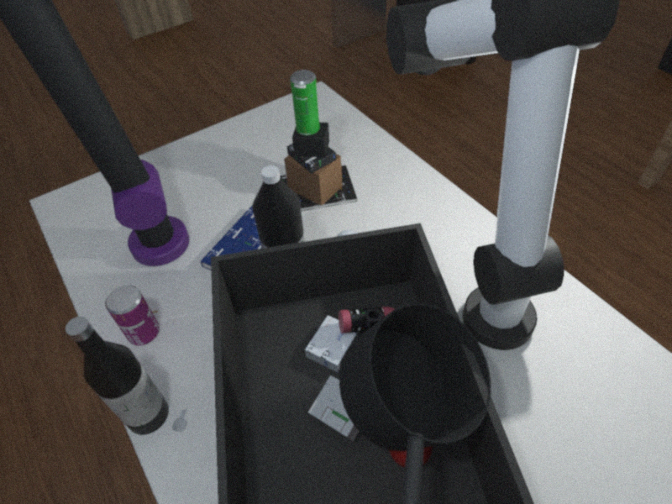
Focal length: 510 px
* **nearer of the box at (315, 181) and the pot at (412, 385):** the pot
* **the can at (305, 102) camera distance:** 106.4 centimeters
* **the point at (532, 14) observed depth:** 60.1 centimeters
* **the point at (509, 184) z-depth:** 77.7 centimeters
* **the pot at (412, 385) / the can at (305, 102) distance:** 61.2 centimeters
